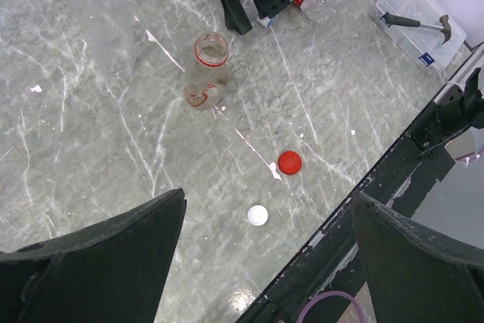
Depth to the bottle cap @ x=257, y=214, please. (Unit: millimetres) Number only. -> 451
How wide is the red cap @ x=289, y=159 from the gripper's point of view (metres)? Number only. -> 0.039
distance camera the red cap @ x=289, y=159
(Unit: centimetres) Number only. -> 48.9
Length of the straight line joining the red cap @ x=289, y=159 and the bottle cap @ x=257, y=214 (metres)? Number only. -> 0.106
